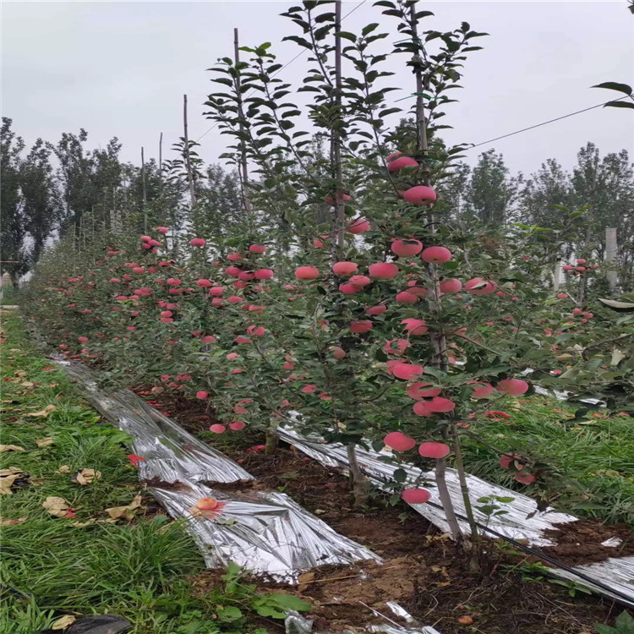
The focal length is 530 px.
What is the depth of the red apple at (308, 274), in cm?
213.9
